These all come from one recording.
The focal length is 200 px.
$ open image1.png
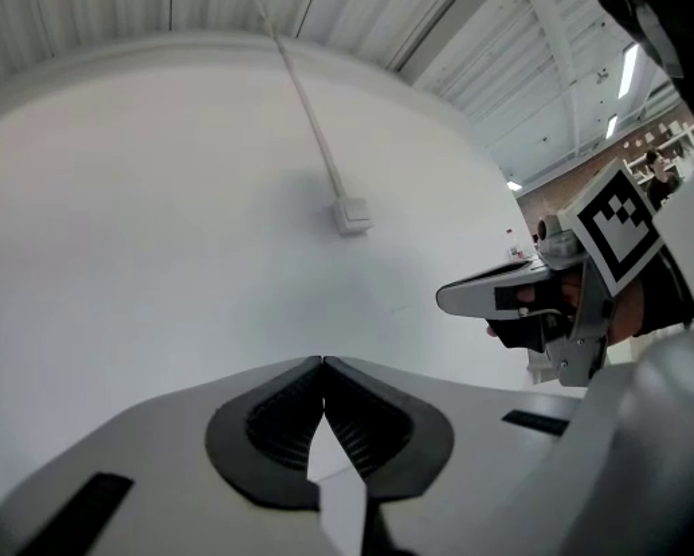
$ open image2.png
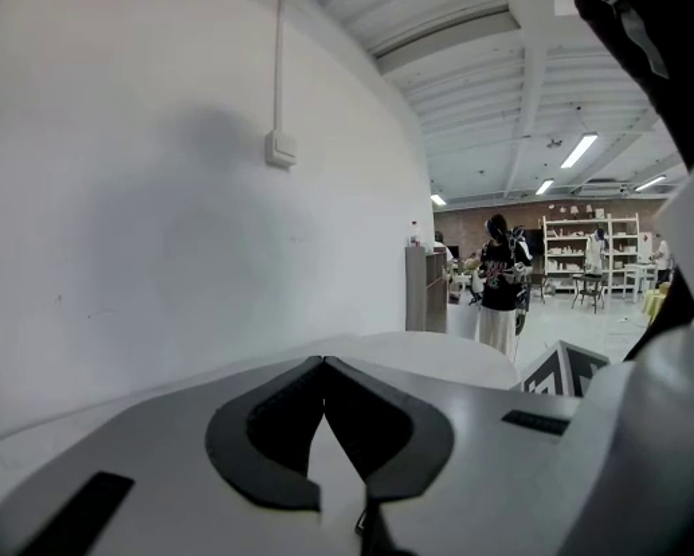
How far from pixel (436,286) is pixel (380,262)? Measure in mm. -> 830 mm.
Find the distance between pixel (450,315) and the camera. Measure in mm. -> 2054 mm.
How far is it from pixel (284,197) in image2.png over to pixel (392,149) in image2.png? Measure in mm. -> 1047 mm.
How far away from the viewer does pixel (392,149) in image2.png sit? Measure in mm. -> 1219 mm.
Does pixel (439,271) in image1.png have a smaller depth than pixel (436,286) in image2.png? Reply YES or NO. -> YES.
